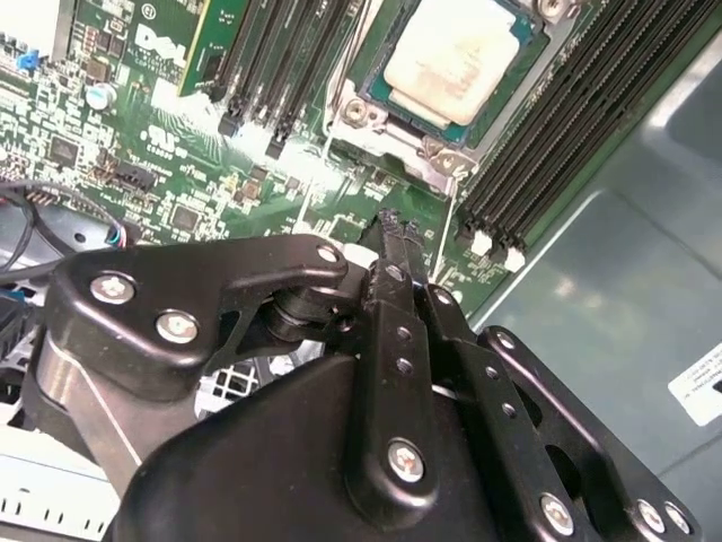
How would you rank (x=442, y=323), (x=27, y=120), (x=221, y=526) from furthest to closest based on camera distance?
(x=27, y=120) → (x=442, y=323) → (x=221, y=526)

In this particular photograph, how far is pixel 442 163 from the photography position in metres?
0.20

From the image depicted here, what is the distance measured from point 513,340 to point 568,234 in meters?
0.12

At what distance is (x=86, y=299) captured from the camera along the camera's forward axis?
0.212 feet

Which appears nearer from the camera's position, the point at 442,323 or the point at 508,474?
the point at 508,474

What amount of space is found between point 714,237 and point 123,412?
0.18 metres

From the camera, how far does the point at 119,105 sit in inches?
7.45

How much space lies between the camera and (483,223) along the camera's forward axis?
213 millimetres

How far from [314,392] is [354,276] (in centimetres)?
5.1

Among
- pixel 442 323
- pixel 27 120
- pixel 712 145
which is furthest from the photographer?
pixel 27 120

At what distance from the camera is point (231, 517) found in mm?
51

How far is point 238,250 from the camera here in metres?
0.10

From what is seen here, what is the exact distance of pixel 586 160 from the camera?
0.20 m

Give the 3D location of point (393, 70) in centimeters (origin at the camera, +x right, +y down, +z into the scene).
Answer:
(1.4, -7.8, 17.6)

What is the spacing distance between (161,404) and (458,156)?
0.547 feet

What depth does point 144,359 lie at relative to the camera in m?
0.06

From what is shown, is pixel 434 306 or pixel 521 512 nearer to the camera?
pixel 521 512

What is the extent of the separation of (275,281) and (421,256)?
2.57 inches

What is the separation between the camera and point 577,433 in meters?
0.10

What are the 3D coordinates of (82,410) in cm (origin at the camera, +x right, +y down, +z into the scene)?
(-4.2, 2.1, 6.7)

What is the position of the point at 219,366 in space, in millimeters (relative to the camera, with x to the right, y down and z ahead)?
(-30, 21, 95)

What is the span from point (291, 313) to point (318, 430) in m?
0.04
